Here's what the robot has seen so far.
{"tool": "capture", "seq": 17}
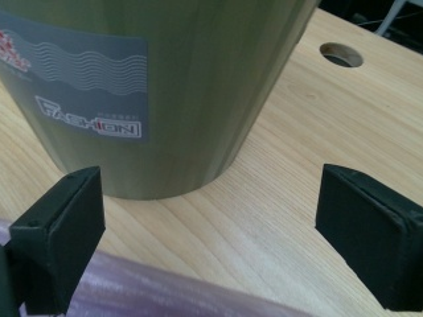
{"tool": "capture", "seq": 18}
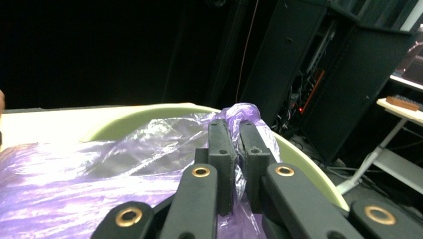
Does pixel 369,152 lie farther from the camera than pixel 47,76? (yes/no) Yes
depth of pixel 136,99 It's roughly 1464 millimetres from the lens.
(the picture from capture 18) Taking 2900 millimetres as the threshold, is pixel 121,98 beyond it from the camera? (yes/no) No
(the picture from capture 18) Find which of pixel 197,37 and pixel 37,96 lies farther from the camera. Pixel 197,37 is further away.
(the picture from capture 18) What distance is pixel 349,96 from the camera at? Approximately 1531 millimetres.
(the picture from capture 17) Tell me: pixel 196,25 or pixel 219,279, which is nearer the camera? Pixel 196,25, I think.
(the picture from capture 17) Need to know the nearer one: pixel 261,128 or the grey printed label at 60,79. The grey printed label at 60,79 is nearer the lens.
